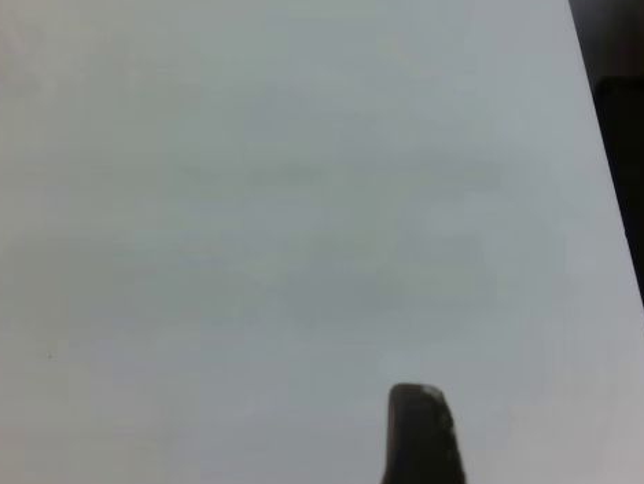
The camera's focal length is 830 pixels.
1. which one is more distant pixel x=202, y=477 or pixel x=272, y=33
pixel x=272, y=33
2. please estimate depth for pixel x=4, y=239
Give it in centimeters. Just the number.
49.8
3. Is pixel x=382, y=40 farther from the camera than pixel x=216, y=413? Yes or no?
yes
4. distance from camera to pixel x=353, y=476, in centimeters? Just the number.
45.2
5. Under 30 centimeters from the camera, pixel x=18, y=429? Yes or no?
no
6. Please determine how far apart pixel x=353, y=476 and pixel x=202, y=477 are. Give it in centimeters. Just the number.
8.0
